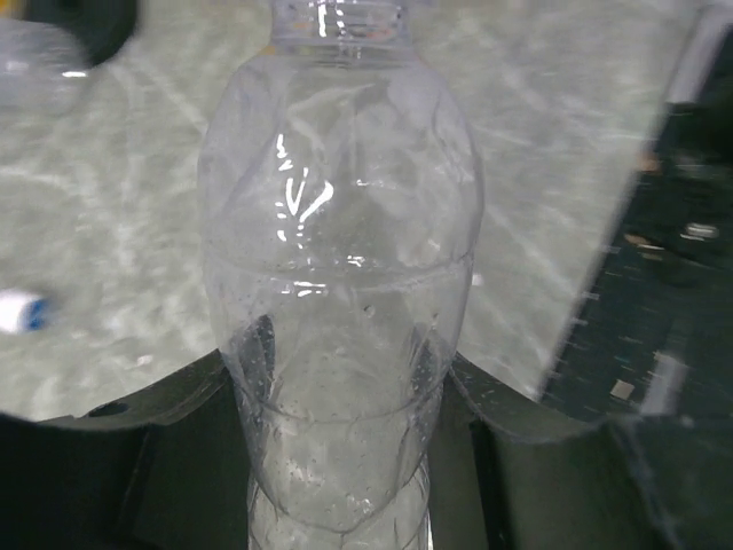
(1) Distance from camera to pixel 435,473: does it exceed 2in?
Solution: yes
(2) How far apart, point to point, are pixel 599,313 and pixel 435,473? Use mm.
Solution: Looks like 256mm.
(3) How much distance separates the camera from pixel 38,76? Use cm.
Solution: Approximately 36.2cm.
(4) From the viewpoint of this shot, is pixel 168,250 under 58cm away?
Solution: yes
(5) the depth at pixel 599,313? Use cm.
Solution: About 30.8cm from the camera.
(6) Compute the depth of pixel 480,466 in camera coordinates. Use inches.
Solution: I'd say 2.4in.
